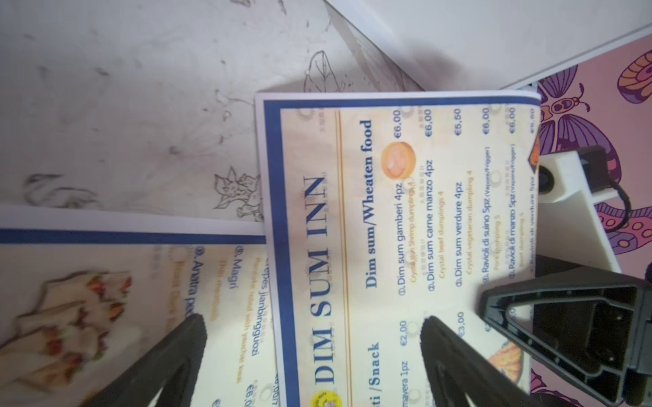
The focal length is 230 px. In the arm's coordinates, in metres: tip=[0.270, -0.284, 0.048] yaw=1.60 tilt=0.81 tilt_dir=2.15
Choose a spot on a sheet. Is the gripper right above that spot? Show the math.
Sheet: at (401, 190)
Spot straight below the gripper: (270, 297)
Gap right in the picture ≈ 0.058 m
Gap up in the picture ≈ 0.052 m
Picture right, in the arm's axes = (cos(yaw), sin(yaw)) = (cos(1.60), sin(1.60)) = (-0.029, 1.000)
Picture up, in the arm's axes = (-sin(yaw), cos(yaw)) = (-1.000, -0.029)
Move = gap right × picture right + gap up × picture up = 0.058 × (-0.029, 1.000) + 0.052 × (-1.000, -0.029) = (-0.054, 0.056) m
Goal = tip + move = (0.270, -0.284) + (-0.054, 0.056) = (0.216, -0.228) m
Length of the move = √((-0.054)² + 0.056²) = 0.078 m
Lined up (within 0.02 m)? 0.078 ≥ 0.02, so no
